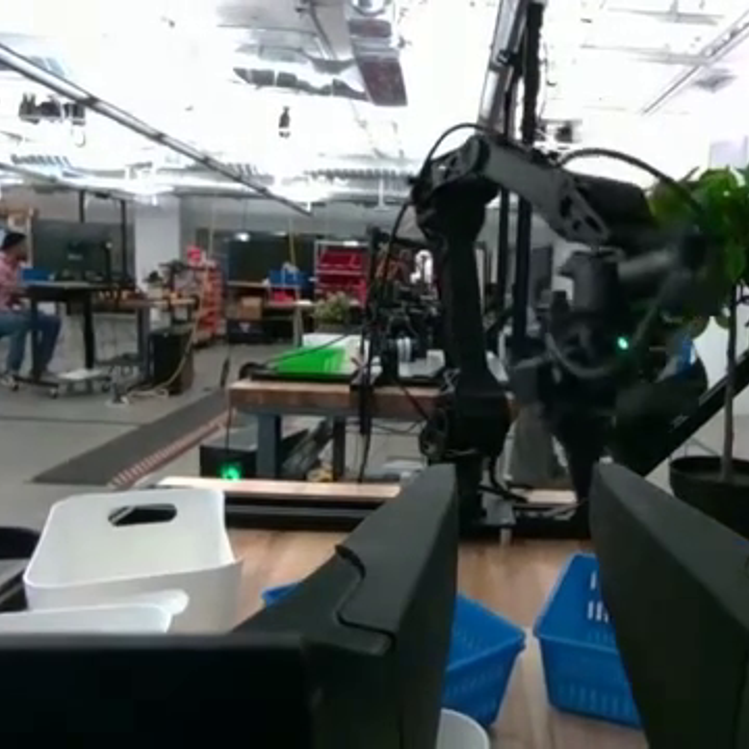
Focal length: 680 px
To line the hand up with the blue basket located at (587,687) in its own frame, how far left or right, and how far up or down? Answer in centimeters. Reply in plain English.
The sideways and vertical offset from the gripper's axis to the blue basket located at (587,687) is 6.7 cm to the right and 28.8 cm down.

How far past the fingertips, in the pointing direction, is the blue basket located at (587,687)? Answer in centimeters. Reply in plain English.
Counting only the direction the gripper points, the blue basket located at (587,687) is ahead of the jaw tips by 25.3 cm.

